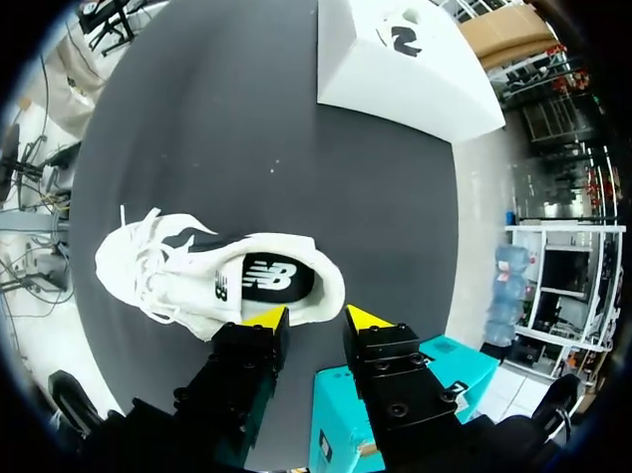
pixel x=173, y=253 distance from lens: 5.9 inches
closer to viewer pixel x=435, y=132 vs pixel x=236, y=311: Pixel x=236, y=311
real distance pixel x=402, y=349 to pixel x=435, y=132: 15.3 inches
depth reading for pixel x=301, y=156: 10.3 inches
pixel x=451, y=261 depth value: 13.8 inches
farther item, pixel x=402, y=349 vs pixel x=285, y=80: Pixel x=285, y=80
